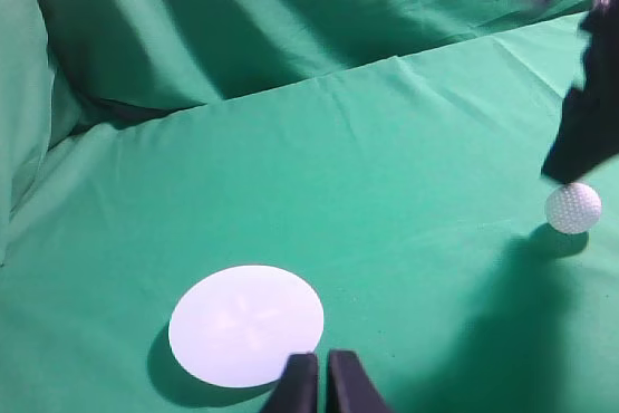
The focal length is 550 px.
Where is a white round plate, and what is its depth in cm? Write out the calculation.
Position in the image: (237, 328)
Edges: (168, 326), (322, 326)
Apparent span = 322 − 168 = 154 px
Physical span ≈ 12.0 cm
Distance from the camera = focal length × physical span ÷ apparent span = 550 × 12.0 ÷ 154 = 42.9 cm
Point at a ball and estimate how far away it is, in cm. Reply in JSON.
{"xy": [573, 207], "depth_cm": 42.1}
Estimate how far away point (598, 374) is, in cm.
35.2
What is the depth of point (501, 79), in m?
0.65
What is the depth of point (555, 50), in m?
0.68
